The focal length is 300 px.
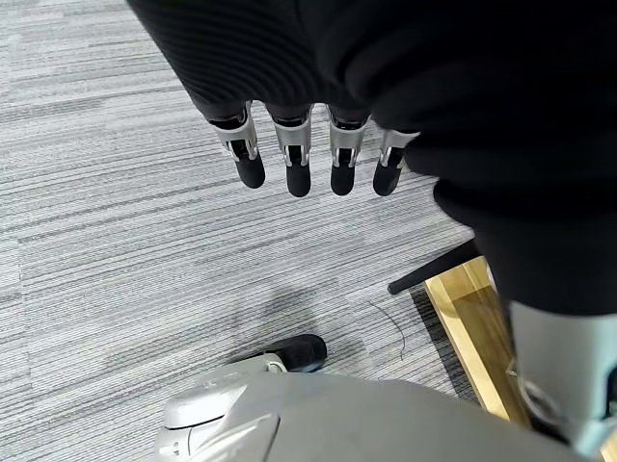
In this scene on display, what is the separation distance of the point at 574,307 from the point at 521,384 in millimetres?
30

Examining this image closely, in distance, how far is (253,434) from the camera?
0.12 meters

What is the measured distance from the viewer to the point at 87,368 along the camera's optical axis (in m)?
0.48

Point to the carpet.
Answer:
(117,221)

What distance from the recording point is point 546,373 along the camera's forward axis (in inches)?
2.66

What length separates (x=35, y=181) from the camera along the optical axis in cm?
55.0

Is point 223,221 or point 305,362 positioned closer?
point 305,362

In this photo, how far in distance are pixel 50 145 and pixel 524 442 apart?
786 millimetres

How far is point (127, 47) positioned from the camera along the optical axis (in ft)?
2.19

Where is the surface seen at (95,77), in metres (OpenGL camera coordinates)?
(-0.460, 0.360, -0.633)

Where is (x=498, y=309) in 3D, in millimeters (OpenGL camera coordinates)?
(311, -104, -513)

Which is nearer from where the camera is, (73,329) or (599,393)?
(599,393)

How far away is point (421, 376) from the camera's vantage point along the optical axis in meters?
0.55

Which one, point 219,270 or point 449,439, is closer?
point 449,439

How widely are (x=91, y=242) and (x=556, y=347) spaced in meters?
0.65

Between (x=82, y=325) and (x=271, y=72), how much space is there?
1.919 ft

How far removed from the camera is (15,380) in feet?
1.51

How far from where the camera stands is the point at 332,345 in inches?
21.38
